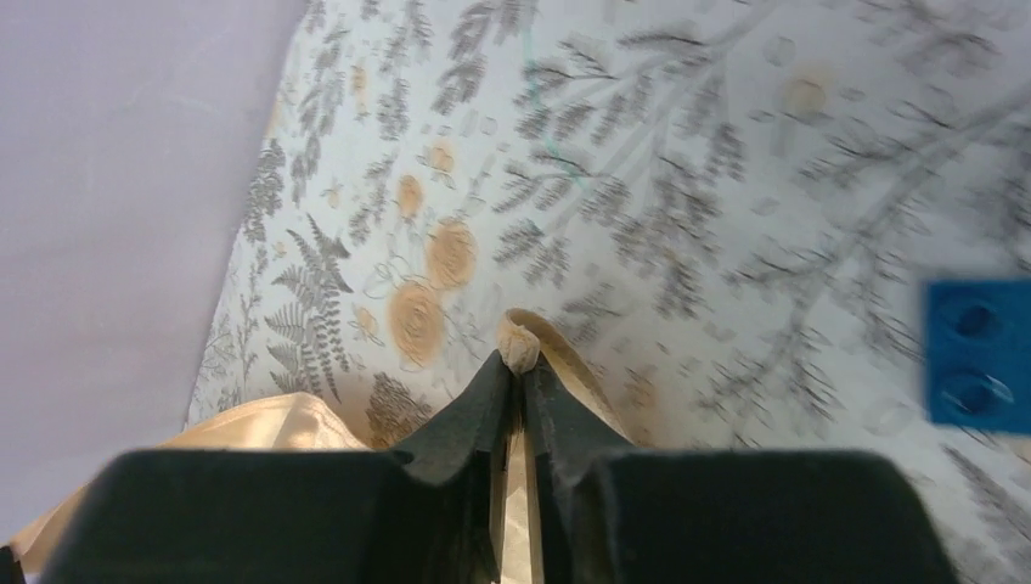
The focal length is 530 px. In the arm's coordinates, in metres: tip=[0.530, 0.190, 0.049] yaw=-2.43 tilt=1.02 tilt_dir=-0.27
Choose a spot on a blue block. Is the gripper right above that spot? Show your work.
Blue block: at (979, 310)
Spot straight below the gripper: (598, 343)
Error right in the picture ~ 0.098 m
Error up in the picture ~ 0.019 m
Picture right, in the arm's axes = (cos(yaw), sin(yaw)) = (cos(-2.43), sin(-2.43)) = (-0.757, -0.653)
Picture up, in the arm's axes = (-sin(yaw), cos(yaw)) = (0.653, -0.757)
Move = error right * picture right + error up * picture up = 0.098 * (-0.757, -0.653) + 0.019 * (0.653, -0.757) = (-0.062, -0.078) m
Goal = tip + move = (0.530, 0.190) + (-0.062, -0.078) = (0.468, 0.112) m
Length of the move = sqrt((-0.062)**2 + (-0.078)**2) = 0.100 m
Lined up (within 0.02 m)? 0.100 >= 0.02, so no
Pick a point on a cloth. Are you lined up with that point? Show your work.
Cloth: at (696, 175)
Spot straight below the gripper: (598, 343)
Error right in the picture ~ 0.033 m
Error up in the picture ~ 0.053 m
Picture right, in the arm's axes = (cos(yaw), sin(yaw)) = (cos(-2.43), sin(-2.43)) = (-0.757, -0.653)
Picture up, in the arm's axes = (-sin(yaw), cos(yaw)) = (0.653, -0.757)
Move = error right * picture right + error up * picture up = 0.033 * (-0.757, -0.653) + 0.053 * (0.653, -0.757) = (0.010, -0.062) m
Goal = tip + move = (0.530, 0.190) + (0.010, -0.062) = (0.540, 0.128) m
Length of the move = sqrt(0.010**2 + (-0.062)**2) = 0.063 m
Lined up (within 0.02 m)? 0.063 >= 0.02, so no
